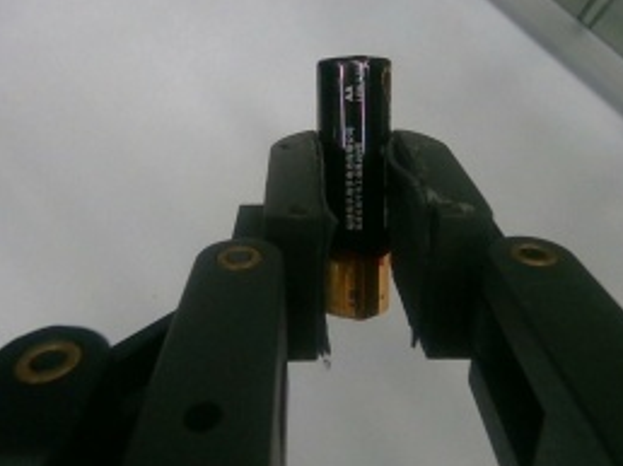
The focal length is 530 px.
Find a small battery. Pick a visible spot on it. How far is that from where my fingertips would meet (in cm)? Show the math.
Where the fingertips would meet: at (357, 218), depth ≈ 11.2 cm
Small battery: at (353, 78), depth ≈ 8.6 cm
Ahead = object depth − fingertip depth = 8.6 − 11.2 = -2.6 cm
Right of the fingertips ≈ -0.3 cm
Down from the fingertips ≈ -2.4 cm
Straight-line distance = √(ahead² + right² + down²) = √((-2.6)² + (-0.3)² + (-2.4)²) = 3.6 cm
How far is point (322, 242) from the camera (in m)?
0.073
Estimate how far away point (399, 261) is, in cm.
9.0
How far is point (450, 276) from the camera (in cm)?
7.6
